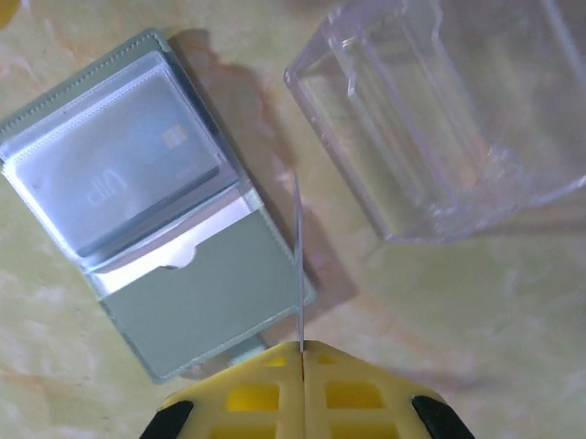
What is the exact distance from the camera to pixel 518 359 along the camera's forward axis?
0.209 meters

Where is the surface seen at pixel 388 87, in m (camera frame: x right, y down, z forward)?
(0.048, -0.068, 0.182)

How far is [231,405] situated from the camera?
0.070m

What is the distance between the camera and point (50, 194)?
0.572 feet

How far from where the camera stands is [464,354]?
208mm

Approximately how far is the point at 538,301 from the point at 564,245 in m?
0.035

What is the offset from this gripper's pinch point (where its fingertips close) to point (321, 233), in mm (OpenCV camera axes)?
(12, -29, 101)

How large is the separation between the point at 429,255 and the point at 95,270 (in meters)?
0.180

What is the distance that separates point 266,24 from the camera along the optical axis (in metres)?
0.176

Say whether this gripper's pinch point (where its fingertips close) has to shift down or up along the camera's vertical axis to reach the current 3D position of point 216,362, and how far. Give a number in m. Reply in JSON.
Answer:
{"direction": "down", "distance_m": 0.046}

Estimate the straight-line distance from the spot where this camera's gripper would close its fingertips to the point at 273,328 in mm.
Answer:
113

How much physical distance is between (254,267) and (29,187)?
117 millimetres

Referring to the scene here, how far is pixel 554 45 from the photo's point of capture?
0.181m

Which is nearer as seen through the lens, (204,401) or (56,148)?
(204,401)

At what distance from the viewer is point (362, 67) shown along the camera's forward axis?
180 mm

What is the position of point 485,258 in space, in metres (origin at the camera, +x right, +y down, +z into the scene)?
(0.107, 0.022, 0.199)

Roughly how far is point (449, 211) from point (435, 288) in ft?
0.145

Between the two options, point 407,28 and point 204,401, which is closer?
point 204,401

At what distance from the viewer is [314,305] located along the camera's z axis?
20.0 centimetres

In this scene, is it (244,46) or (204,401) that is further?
(244,46)

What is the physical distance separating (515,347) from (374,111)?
0.160 m

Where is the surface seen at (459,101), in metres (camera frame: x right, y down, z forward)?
(0.085, -0.062, 0.185)

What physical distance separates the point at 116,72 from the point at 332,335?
17.7 centimetres

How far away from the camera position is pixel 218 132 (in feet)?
0.597

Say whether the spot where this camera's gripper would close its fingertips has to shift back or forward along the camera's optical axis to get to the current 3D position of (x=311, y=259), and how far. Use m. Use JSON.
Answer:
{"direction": "forward", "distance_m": 0.103}
